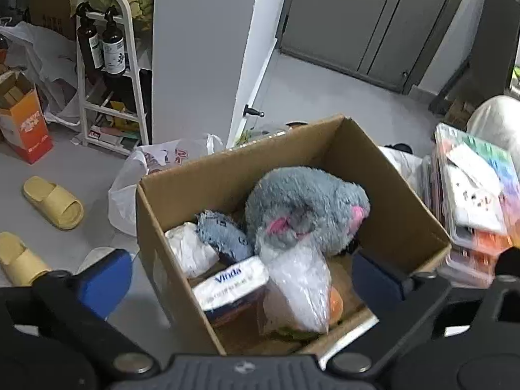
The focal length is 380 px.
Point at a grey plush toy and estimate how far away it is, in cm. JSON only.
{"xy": [292, 202], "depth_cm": 29.7}
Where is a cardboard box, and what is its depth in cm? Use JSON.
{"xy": [22, 123], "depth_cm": 104.3}
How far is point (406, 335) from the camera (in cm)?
6.7
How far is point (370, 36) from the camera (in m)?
1.70
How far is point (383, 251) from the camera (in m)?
0.34
